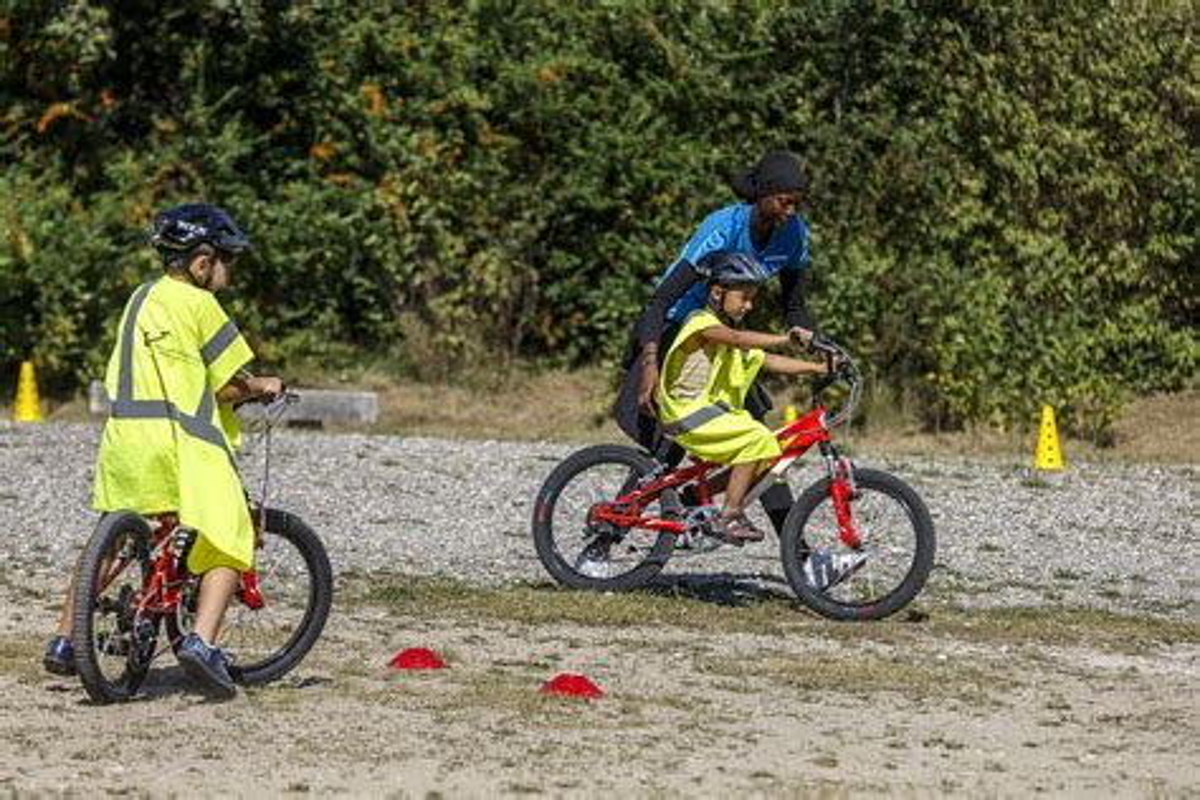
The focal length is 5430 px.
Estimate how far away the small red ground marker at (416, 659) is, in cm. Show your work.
Opposite edges: (388, 663), (444, 663)
Actual span across the line of sight ≈ 19.0 cm
Span in the image = 444 - 388 = 56 px
Distance from the camera = focal length * actual span / span in the image = 5430 * 19.0 / 56 = 1842.3 cm
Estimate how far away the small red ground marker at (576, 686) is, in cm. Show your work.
Opposite edges: (544, 683), (602, 691)
Actual span across the line of sight ≈ 18.6 cm
Span in the image = sqrt((602 - 544)^2 + (691 - 683)^2) = 59 px
Distance from the camera = focal length * actual span / span in the image = 5430 * 18.6 / 59 = 1711.8 cm
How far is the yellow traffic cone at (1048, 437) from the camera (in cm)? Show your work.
Opposite edges: (1048, 404), (1048, 471)
Actual span across the line of sight ≈ 39.7 cm
Span in the image = 471 - 404 = 67 px
Distance from the camera = focal length * actual span / span in the image = 5430 * 39.7 / 67 = 3217.5 cm
